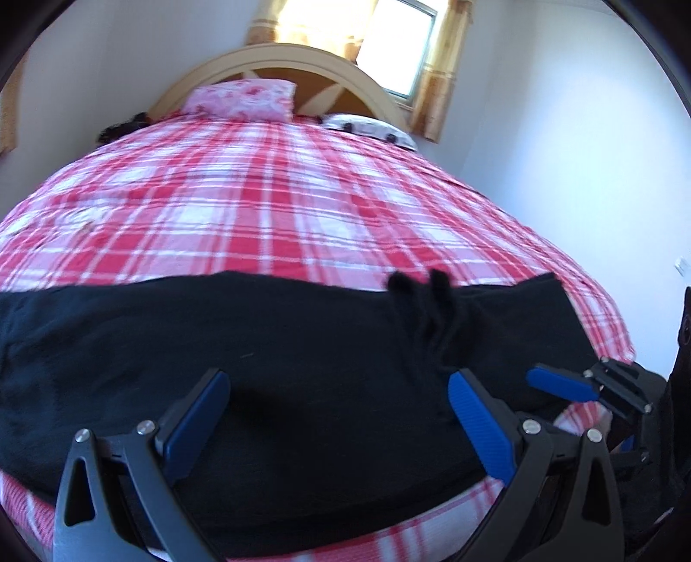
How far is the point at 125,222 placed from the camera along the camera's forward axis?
0.216m

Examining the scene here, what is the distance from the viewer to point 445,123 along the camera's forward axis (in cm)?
166.3

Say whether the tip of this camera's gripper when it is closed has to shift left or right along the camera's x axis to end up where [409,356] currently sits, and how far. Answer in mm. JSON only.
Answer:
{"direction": "right", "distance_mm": 46}

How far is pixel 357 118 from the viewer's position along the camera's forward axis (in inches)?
50.95

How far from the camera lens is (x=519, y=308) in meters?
0.223

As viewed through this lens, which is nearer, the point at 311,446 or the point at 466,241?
the point at 311,446

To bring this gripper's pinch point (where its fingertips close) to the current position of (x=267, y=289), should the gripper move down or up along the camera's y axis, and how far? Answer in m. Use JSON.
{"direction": "up", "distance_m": 0.038}

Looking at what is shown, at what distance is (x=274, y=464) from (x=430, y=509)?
90 millimetres

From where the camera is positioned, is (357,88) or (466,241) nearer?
(466,241)

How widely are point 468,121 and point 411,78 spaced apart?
61.9 centimetres

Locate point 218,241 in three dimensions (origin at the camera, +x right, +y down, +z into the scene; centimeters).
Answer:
(-11.2, -5.0, 22.9)

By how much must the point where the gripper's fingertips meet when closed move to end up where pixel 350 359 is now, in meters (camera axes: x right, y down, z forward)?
(0.008, 0.001, 0.016)

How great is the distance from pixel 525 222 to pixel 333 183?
1.762 metres

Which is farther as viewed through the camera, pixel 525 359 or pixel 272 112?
pixel 272 112

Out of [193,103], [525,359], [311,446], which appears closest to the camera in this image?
[311,446]

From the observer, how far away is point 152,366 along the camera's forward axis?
0.110 m

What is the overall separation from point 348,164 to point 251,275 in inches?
21.57

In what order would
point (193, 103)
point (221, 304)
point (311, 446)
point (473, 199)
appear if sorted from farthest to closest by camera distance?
point (193, 103), point (473, 199), point (221, 304), point (311, 446)

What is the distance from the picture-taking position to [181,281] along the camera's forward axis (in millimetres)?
141

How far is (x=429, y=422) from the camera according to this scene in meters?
0.129

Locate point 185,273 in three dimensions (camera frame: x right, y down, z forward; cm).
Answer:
(-12.1, -1.8, 18.6)

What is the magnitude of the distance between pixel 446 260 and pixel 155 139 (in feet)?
2.637

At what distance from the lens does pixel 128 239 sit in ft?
0.647

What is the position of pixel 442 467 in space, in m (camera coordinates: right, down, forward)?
(0.056, 0.092, 0.111)

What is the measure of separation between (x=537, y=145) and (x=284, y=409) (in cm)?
220.5

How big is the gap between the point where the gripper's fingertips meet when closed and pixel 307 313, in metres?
0.042

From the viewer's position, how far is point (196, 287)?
0.143m
